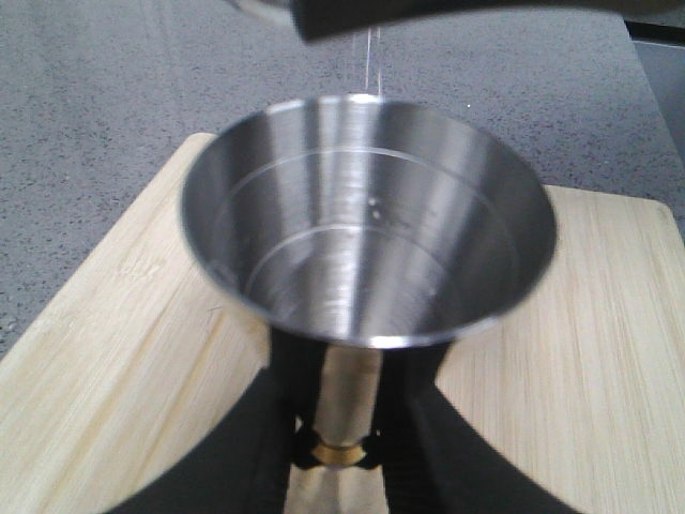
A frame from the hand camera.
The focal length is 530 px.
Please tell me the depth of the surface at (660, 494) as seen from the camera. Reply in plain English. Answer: Relative to the camera, the surface at (660, 494) sits at a depth of 17.4 centimeters.
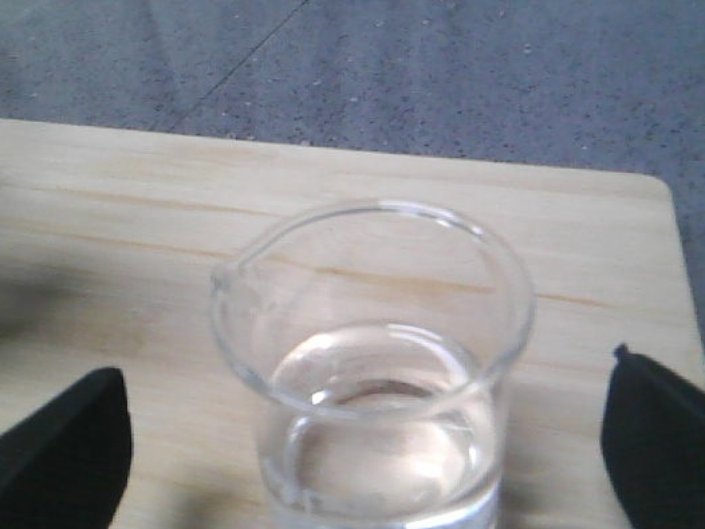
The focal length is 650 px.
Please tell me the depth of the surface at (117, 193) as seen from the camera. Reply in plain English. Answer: Relative to the camera, the surface at (117, 193) sits at a depth of 24.0 centimeters.
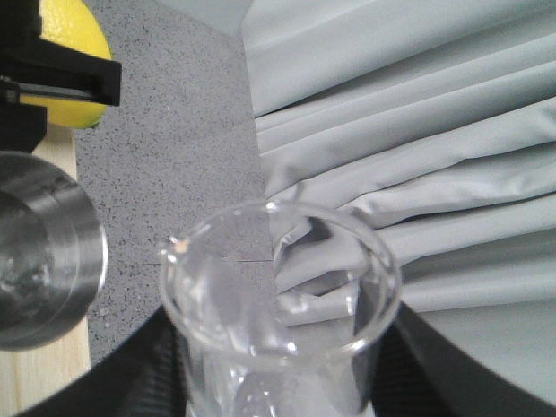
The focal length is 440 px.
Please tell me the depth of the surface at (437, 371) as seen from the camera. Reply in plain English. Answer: Relative to the camera, the surface at (437, 371) sits at a depth of 7.5 centimeters.
